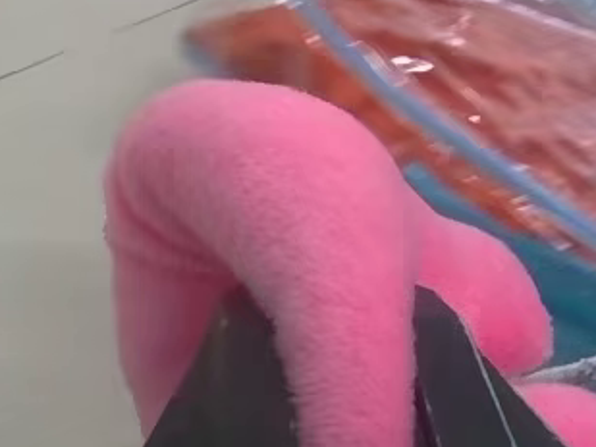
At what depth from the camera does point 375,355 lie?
6.4cm

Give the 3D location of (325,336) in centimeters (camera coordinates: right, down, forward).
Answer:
(0.2, 1.0, 6.4)

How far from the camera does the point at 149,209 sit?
0.088 meters

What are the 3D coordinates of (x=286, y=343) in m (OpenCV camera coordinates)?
(-0.001, 0.010, 0.066)

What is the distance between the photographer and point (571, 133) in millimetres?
223

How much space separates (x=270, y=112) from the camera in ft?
0.258

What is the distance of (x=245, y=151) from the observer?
0.075m

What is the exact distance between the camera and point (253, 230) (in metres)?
0.071

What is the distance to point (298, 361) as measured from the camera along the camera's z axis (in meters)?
0.064

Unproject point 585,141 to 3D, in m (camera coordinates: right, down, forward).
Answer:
(0.081, -0.023, 0.222)

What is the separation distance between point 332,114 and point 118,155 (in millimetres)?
27

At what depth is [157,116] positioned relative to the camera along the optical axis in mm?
87

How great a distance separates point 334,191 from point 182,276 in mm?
27

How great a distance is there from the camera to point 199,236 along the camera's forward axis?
83 mm

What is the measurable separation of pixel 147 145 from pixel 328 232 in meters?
0.027

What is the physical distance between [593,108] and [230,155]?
0.192 meters
